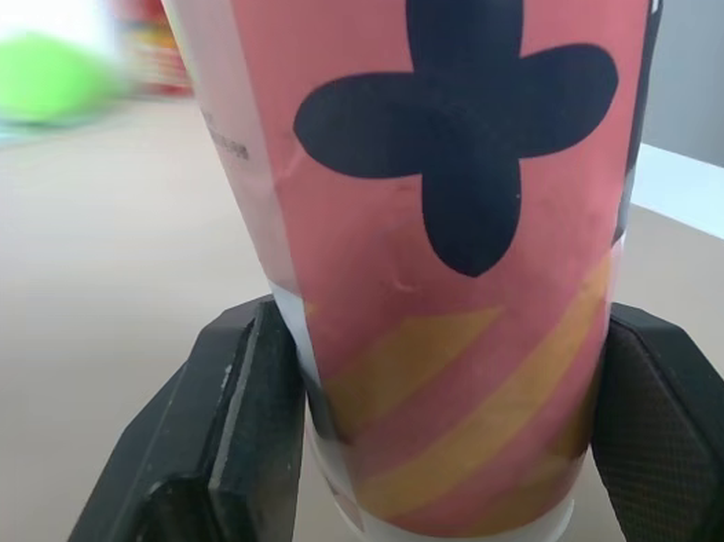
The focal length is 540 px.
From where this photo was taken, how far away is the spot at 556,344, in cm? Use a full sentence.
The spot at 556,344 sits 6.6 cm from the camera.
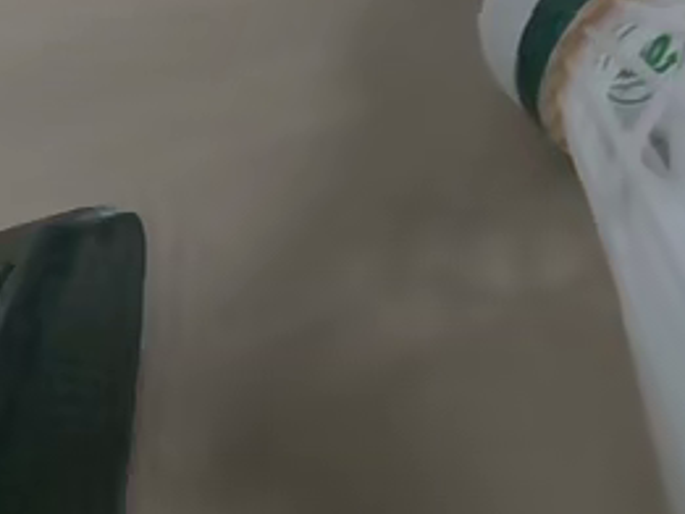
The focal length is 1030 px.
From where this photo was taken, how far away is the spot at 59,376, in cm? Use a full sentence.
The spot at 59,376 sits 7.8 cm from the camera.
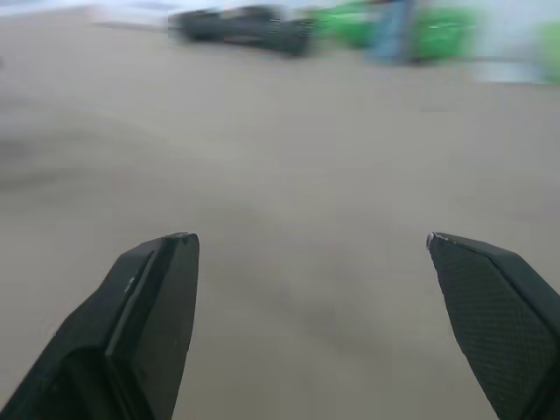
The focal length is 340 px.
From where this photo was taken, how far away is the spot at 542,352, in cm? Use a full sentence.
The spot at 542,352 sits 5.9 cm from the camera.
